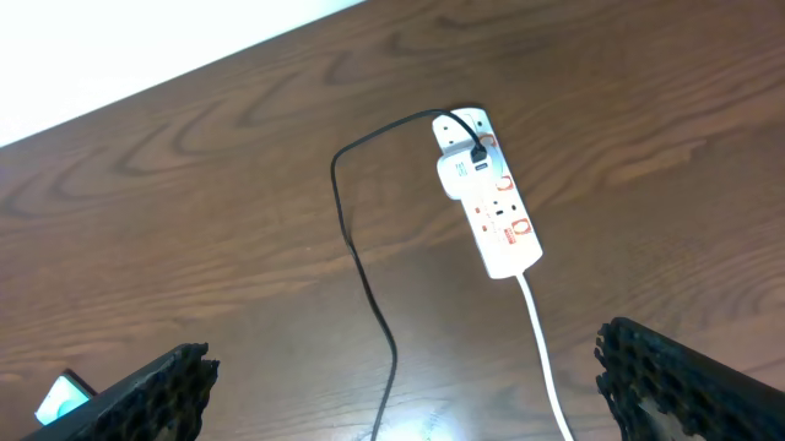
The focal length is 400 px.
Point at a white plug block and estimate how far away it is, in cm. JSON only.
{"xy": [483, 188], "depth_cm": 45.7}
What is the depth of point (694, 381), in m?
0.066
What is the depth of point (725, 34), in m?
0.474
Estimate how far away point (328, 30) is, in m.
0.557
